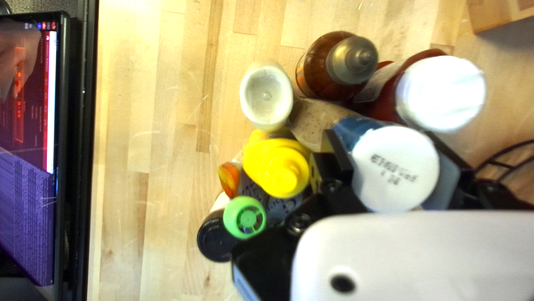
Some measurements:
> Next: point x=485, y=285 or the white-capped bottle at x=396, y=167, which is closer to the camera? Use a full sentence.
Measured from the camera, the closer of point x=485, y=285 and the white-capped bottle at x=396, y=167 is point x=485, y=285.
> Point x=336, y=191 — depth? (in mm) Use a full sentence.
In camera coordinates, point x=336, y=191 has a depth of 121 millimeters.
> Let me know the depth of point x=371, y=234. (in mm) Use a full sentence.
The distance from the camera to point x=371, y=234 is 86 millimeters.
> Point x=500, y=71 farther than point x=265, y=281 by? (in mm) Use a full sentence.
With point x=265, y=281 set to zero depth, point x=500, y=71 sits at 244 millimeters.
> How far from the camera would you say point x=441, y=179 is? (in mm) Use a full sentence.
Looking through the camera, point x=441, y=179 is about 133 millimeters away.
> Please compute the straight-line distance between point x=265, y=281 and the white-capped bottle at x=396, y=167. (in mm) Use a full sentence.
The actual distance between point x=265, y=281 and the white-capped bottle at x=396, y=167 is close to 86 millimeters.
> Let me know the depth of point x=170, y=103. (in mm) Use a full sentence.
Point x=170, y=103 is at a depth of 354 millimeters.
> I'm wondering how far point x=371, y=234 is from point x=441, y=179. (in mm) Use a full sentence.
Measured point to point, point x=441, y=179 and point x=371, y=234 are 69 millimeters apart.
